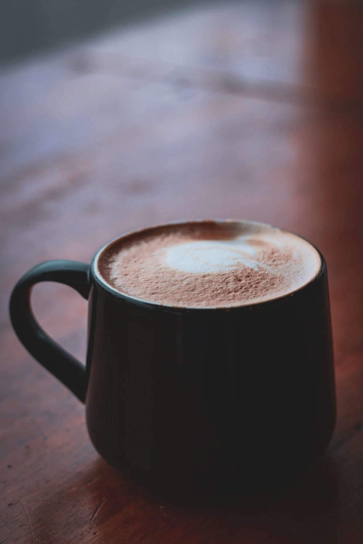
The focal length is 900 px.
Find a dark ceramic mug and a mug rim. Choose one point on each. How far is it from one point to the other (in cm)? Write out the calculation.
Dark ceramic mug: pixel (195, 382), depth ≈ 31.0 cm
Mug rim: pixel (195, 308), depth ≈ 30.3 cm
Offset across the image ≈ 2.6 cm
Depth offset = 31.0 - 30.3 = 0.7 cm
Total distance = √(offset across the image² + depth offset²) = √(2.6² + 0.7²) = 2.7 cm
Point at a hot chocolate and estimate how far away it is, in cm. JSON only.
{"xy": [209, 263], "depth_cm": 33.8}
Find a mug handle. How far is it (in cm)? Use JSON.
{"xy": [37, 333], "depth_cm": 36.8}
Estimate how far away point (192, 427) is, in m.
0.315
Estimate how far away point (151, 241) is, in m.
0.371
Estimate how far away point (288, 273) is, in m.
0.333
